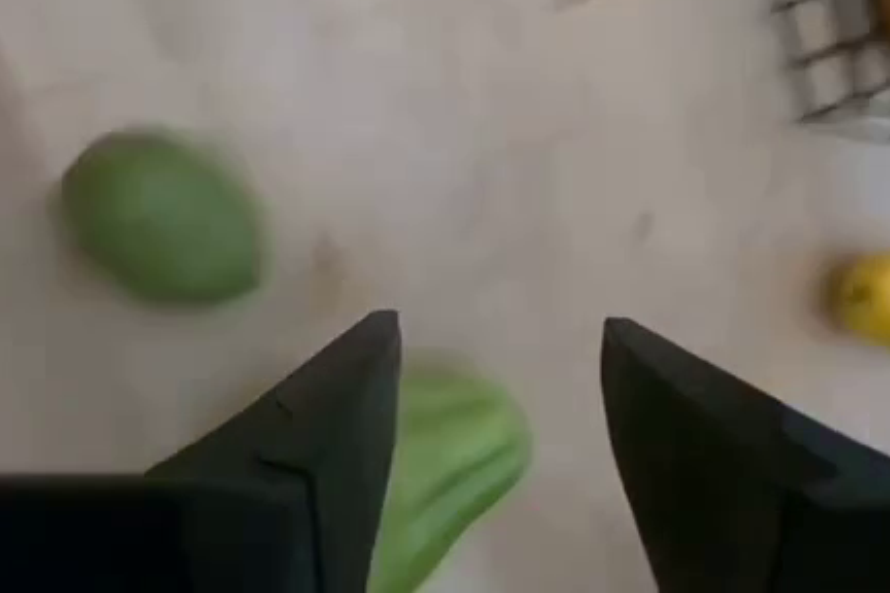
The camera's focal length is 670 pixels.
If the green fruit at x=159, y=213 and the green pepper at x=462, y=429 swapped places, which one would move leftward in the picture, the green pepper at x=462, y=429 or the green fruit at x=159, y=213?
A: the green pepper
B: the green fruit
A: the green pepper
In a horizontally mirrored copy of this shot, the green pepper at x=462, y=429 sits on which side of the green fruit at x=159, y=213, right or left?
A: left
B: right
A: left
